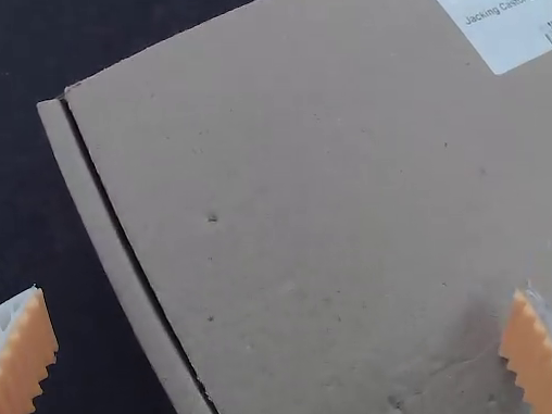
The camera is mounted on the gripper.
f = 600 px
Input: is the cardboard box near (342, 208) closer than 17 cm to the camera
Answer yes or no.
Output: yes
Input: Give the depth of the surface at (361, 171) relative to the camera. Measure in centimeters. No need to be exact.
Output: 13 cm
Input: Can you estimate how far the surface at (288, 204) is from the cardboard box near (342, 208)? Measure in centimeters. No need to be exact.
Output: 1 cm
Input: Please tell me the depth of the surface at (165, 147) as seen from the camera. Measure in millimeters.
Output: 129 mm
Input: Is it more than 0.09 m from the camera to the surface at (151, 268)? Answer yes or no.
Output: yes
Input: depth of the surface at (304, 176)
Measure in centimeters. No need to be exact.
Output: 13 cm
